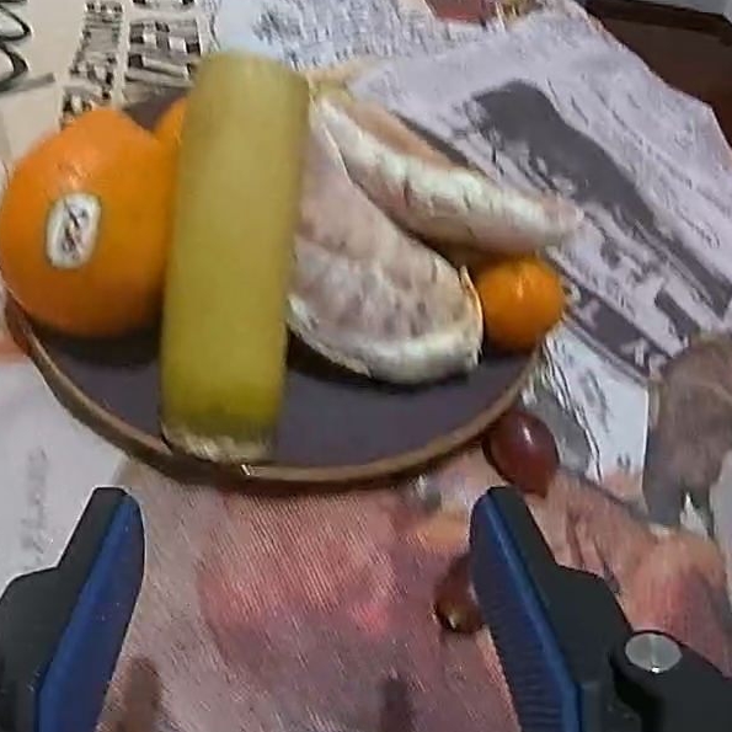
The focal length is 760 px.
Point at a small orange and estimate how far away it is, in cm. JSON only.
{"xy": [86, 206], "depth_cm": 20.1}
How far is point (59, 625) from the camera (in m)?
0.082
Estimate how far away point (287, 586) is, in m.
0.193
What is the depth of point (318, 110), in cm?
23.9
